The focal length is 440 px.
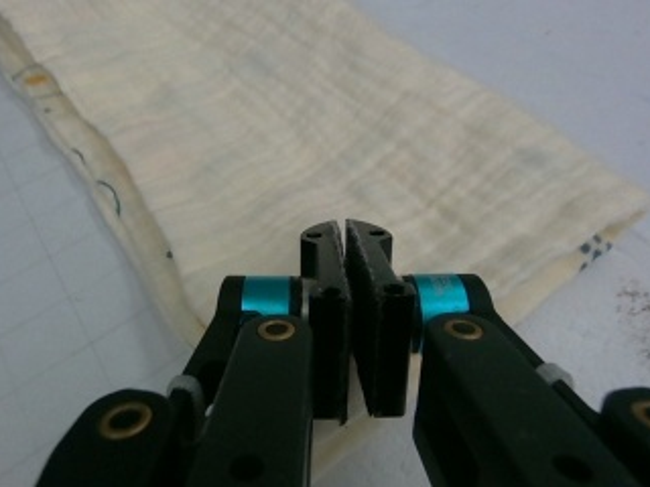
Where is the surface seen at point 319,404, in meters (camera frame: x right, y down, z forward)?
(-0.001, 0.029, 0.080)

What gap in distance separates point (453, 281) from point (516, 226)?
0.071 metres

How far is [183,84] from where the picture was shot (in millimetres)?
196

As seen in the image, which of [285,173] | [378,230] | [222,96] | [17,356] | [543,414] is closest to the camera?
[543,414]

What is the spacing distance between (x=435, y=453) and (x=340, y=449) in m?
0.050

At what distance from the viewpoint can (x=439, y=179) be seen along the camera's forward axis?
16.0 centimetres

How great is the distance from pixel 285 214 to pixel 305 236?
5.1 centimetres

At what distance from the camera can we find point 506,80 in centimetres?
19.8

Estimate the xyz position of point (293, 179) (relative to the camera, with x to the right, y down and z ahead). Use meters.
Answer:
(-0.012, -0.024, 0.163)

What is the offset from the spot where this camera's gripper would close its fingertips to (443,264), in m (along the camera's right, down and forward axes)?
(0.033, 0.000, 0.019)

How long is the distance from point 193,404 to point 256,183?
4.25 inches

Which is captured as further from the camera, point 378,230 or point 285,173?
point 285,173

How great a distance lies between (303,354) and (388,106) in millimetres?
139

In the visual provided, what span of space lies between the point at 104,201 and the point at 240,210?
0.052m

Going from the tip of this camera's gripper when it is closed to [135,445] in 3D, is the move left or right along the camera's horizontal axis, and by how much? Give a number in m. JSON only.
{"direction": "left", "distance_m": 0.023}

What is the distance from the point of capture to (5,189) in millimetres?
162

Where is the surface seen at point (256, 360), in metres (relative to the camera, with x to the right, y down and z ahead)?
(-0.010, 0.017, 0.063)

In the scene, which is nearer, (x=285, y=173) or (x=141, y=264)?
(x=141, y=264)

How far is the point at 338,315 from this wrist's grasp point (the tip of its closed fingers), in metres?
0.036

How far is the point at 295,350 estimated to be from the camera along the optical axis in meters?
0.065

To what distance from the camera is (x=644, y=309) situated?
0.455 ft

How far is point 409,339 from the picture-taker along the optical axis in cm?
7.8

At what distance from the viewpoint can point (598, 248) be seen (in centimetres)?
14.6

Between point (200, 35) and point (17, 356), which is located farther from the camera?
point (200, 35)

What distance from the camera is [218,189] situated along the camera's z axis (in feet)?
0.526

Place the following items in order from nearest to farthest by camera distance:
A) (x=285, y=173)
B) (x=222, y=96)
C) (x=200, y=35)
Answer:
1. (x=285, y=173)
2. (x=222, y=96)
3. (x=200, y=35)

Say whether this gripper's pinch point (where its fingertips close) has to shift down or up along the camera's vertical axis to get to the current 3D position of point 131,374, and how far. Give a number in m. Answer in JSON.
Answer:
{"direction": "down", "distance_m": 0.032}
